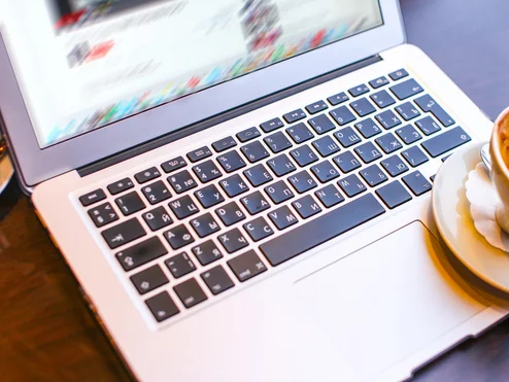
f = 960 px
Can you estimate how long the laptop keyboard is (cm)? Return JSON.
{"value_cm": 23.6}
How far away does the crumpled napkin sit from the point where this was shot (cm)? Return JSON.
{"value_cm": 61.9}
What's the z-distance of the white saucer from the camera (cm)? Return JSON.
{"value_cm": 60.6}
